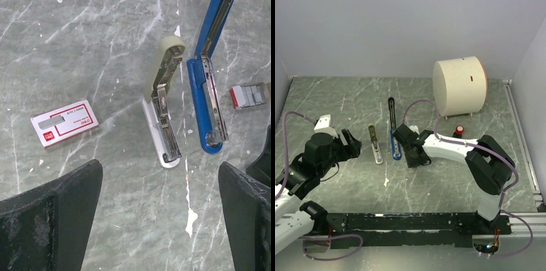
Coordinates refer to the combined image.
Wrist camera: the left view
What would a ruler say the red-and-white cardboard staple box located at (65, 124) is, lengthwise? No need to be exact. 7 centimeters
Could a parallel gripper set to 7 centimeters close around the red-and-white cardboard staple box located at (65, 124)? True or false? true
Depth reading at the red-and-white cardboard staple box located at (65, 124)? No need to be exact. 29 centimeters
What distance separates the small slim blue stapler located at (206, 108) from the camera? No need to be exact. 37 centimeters
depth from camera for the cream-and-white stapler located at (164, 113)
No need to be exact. 32 centimeters
